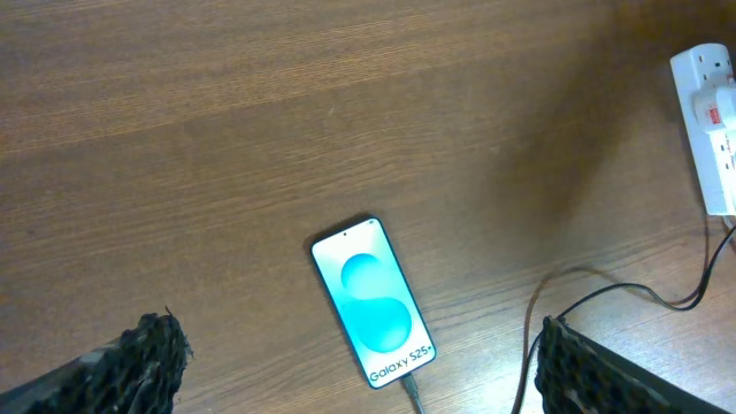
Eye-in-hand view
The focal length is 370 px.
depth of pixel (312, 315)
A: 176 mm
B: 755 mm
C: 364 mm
C

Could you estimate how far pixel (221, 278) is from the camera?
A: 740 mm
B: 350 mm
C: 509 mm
B

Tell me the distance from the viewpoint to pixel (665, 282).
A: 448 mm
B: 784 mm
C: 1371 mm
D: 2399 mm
A

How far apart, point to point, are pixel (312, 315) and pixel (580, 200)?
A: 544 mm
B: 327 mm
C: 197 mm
B

